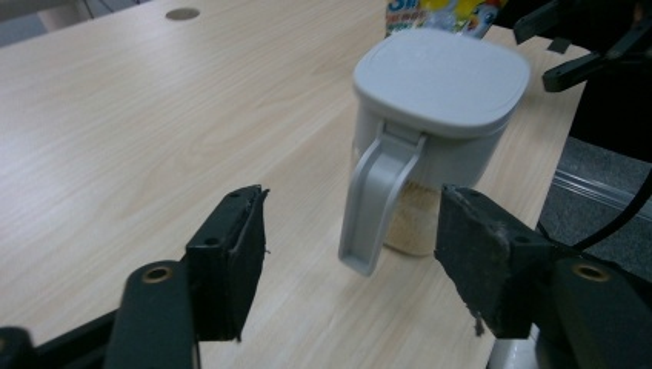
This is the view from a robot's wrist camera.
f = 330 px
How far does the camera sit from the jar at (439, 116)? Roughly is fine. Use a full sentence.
The camera's distance to the jar at (439, 116) comes out to 13 centimetres.
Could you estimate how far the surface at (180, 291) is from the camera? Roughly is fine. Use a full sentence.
The camera is separated from the surface at (180, 291) by 6 centimetres.
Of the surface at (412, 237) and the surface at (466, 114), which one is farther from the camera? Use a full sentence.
Between the surface at (466, 114) and the surface at (412, 237), the object deeper in the scene is the surface at (412, 237).
